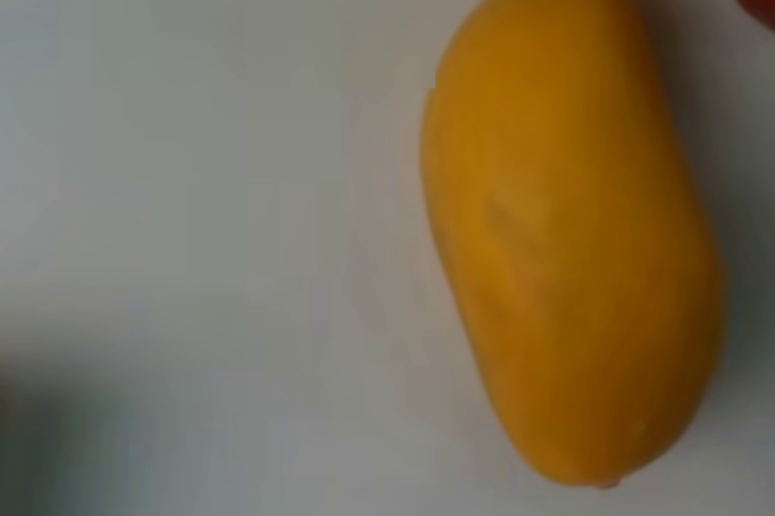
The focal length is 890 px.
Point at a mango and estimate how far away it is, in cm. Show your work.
Pixel: (574, 246)
Edges: (445, 275), (694, 192)
Span in pixels = sqrt((694 - 445)^2 + (275 - 192)^2) = 262 px
Actual span ≈ 5.2 cm
Distance from the camera = focal length * actual span / span in pixels = 890 * 5.2 / 262 = 17.7 cm
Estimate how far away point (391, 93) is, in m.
0.21
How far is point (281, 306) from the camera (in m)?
0.22
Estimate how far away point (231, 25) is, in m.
0.20
